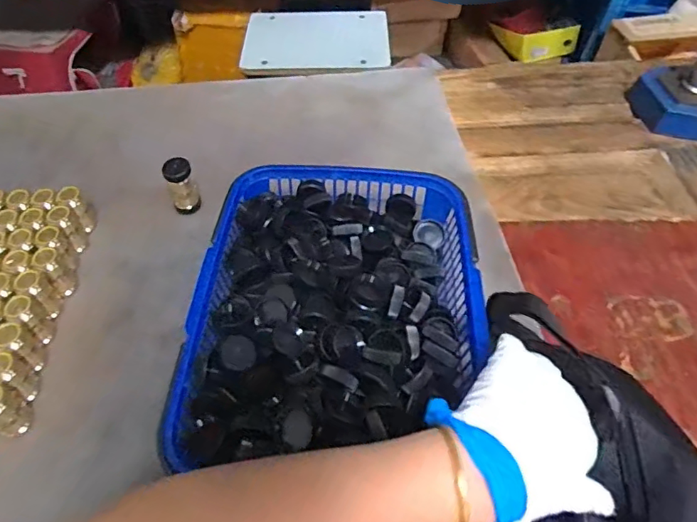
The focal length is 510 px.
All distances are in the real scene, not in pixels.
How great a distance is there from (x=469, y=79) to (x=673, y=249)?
0.396m

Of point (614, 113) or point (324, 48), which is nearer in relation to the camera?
point (614, 113)

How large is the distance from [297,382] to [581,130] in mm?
595

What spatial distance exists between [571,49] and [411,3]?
20.54 inches

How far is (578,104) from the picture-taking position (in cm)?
84.4

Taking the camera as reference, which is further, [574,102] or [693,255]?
[574,102]

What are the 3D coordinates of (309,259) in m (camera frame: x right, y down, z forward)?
(-0.043, -0.004, 0.533)

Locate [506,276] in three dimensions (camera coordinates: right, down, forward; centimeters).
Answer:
(17.5, 1.3, 61.2)

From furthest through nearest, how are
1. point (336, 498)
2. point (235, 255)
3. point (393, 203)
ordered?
point (393, 203) > point (235, 255) > point (336, 498)

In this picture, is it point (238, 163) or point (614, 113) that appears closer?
point (238, 163)

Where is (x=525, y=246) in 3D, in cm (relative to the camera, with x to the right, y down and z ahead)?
(20.7, -2.2, 64.5)

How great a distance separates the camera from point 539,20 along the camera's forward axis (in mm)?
1572

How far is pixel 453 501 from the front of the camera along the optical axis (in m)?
0.295

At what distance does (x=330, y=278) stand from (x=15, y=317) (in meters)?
0.327

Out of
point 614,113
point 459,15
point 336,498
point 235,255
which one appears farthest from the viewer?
point 459,15

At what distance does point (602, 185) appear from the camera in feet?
2.385

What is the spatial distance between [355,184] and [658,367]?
0.356m

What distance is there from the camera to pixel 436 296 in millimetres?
548

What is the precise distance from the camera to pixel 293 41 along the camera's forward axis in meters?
1.147

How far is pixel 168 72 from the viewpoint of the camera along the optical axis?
1520 millimetres

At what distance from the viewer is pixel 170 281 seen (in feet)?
1.881

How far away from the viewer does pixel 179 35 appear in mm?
1349

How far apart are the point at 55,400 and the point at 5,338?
80 mm
